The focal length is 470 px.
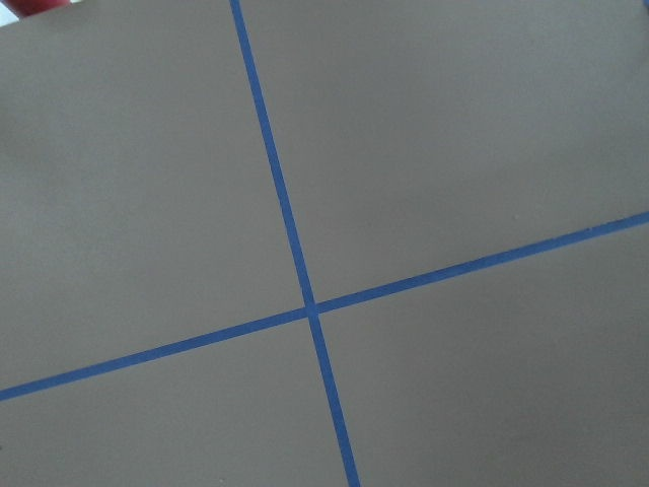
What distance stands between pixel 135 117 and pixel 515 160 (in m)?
0.389

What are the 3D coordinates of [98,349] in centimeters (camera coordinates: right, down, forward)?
(-21.9, 10.0, 45.6)

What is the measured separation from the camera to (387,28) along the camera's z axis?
0.488m

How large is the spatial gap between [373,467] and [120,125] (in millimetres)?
421

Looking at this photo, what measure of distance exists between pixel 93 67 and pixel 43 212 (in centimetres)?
16.6

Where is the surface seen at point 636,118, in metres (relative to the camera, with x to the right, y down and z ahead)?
(0.298, -0.122, 0.449)

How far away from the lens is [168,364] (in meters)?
0.447

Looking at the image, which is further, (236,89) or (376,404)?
(236,89)

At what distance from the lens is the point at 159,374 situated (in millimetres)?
446

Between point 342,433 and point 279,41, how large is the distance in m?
0.396

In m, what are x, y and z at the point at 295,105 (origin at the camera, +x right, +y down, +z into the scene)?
(-0.030, -0.144, 0.483)

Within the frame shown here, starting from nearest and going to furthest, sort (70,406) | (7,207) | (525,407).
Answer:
(525,407) → (70,406) → (7,207)

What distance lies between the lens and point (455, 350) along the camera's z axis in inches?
16.75

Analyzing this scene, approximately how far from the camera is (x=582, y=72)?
1.514 feet

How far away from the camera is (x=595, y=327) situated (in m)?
0.418

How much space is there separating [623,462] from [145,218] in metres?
0.488

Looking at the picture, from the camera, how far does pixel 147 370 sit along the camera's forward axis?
44.7cm

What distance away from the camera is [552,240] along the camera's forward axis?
17.12 inches

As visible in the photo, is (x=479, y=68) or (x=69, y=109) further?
(x=69, y=109)

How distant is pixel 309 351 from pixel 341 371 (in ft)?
0.112

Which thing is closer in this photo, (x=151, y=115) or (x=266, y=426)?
(x=266, y=426)

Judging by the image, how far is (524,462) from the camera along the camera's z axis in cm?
40.4

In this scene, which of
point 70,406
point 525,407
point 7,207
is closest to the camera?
point 525,407
